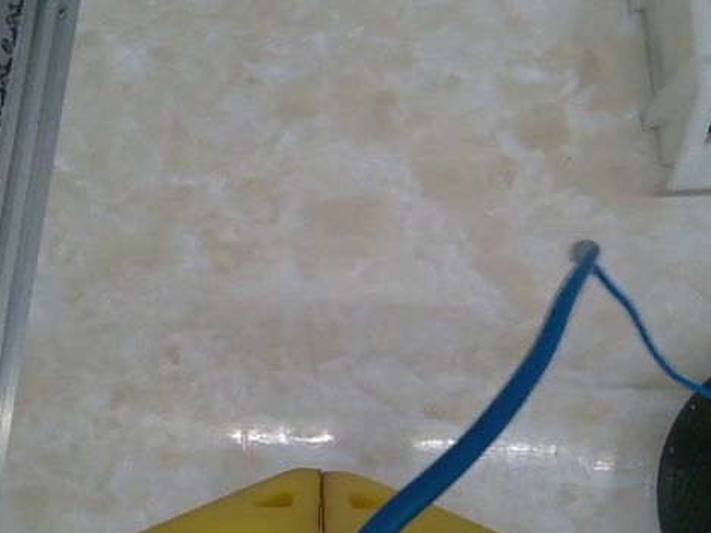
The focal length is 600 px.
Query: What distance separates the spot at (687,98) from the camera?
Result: The depth is 35.8 cm.
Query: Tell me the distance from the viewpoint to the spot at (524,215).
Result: Looks like 40.6 cm.
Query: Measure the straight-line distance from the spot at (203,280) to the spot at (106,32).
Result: Just about 21.5 cm.
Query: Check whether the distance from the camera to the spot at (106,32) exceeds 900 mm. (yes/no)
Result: no
